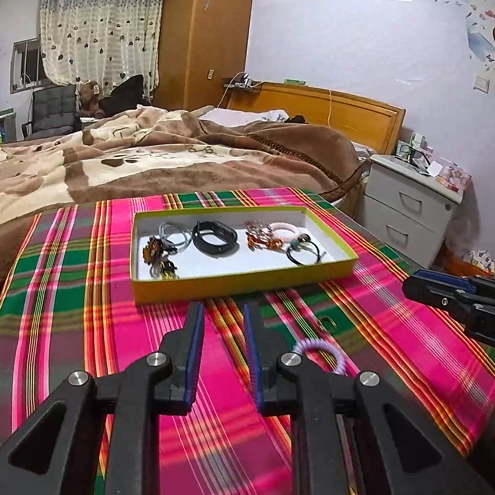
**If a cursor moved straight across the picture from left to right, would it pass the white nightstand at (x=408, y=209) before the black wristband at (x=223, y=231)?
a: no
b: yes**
a

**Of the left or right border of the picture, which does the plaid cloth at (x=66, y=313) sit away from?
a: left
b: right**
b

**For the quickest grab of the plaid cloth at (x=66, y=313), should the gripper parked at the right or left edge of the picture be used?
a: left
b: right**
a

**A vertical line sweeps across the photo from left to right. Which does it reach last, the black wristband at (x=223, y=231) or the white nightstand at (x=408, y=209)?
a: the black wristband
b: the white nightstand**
b

